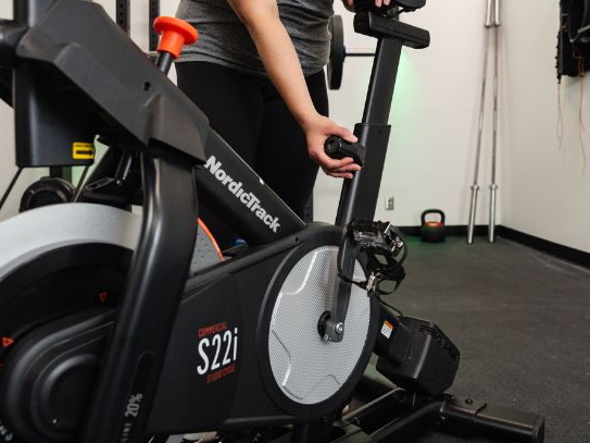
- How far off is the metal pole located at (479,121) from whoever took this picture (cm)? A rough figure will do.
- That's 483 centimetres.
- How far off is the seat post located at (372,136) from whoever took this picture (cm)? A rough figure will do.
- That's 145 centimetres.
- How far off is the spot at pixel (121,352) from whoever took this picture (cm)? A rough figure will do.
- That's 88 centimetres.
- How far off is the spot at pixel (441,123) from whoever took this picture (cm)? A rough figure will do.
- That's 489 centimetres.
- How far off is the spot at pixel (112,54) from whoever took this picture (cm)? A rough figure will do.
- That's 93 centimetres.
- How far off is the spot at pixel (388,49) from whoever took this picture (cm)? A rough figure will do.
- That's 149 centimetres.
